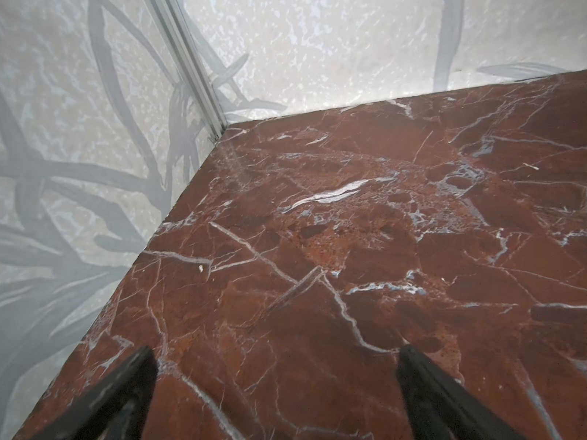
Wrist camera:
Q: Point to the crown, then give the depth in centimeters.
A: Can't see any crown
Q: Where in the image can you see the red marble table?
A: [383, 228]
